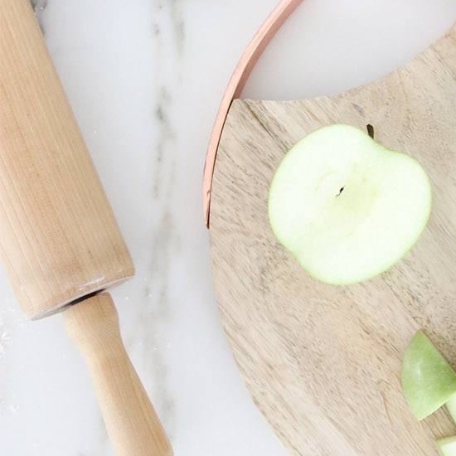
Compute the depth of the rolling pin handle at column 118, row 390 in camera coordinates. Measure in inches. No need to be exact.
25

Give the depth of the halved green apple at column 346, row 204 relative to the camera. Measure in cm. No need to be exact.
64

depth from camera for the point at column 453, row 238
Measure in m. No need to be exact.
0.66

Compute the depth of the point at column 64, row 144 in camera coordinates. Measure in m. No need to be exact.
0.64

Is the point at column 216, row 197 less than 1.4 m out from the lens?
Yes.

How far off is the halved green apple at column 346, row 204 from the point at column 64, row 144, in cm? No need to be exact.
14

